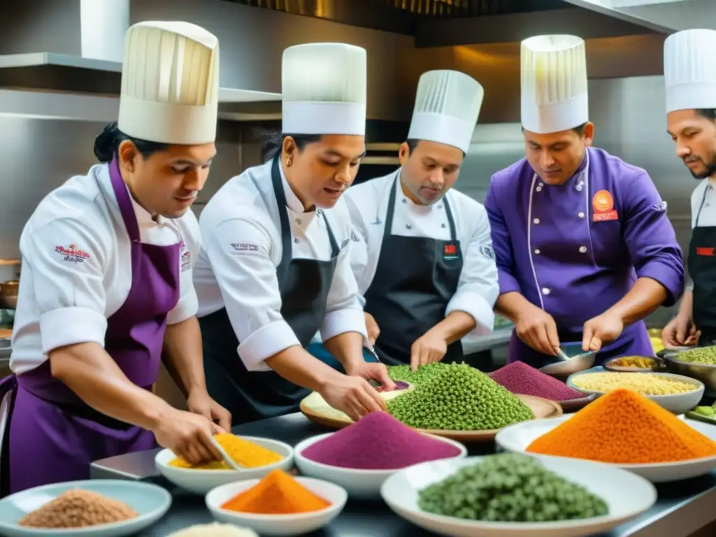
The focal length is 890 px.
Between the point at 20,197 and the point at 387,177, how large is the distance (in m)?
1.35

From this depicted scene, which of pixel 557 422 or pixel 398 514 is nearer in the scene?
pixel 398 514

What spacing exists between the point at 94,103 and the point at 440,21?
2.09 meters

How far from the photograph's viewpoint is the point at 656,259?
2.86 meters

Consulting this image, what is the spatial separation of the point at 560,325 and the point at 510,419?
1288 mm

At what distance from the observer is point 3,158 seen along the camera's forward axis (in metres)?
3.22

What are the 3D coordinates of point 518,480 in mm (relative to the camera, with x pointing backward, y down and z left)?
(-1229, 293, -222)

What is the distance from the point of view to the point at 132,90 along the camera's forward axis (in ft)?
5.95

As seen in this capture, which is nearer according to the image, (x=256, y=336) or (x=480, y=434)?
(x=480, y=434)

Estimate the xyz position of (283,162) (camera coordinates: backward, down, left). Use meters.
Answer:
(-2.34, -0.28, 0.20)

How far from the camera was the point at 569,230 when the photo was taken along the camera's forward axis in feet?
9.73

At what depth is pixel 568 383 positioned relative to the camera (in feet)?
7.16

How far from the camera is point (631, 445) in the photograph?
4.93ft

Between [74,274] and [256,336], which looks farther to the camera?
[256,336]

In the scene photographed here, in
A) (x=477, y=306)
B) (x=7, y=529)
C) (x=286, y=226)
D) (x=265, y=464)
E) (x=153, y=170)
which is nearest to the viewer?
(x=7, y=529)

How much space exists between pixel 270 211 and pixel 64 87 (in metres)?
1.34

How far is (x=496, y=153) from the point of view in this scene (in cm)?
478

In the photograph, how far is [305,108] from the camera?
230cm

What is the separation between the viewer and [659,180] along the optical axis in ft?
15.0

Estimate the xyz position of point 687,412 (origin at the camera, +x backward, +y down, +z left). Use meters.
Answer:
(-1.95, 0.32, -0.72)

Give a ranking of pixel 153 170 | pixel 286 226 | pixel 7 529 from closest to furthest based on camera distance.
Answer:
pixel 7 529, pixel 153 170, pixel 286 226

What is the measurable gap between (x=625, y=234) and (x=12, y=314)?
2.11 meters

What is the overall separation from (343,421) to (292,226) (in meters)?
0.66
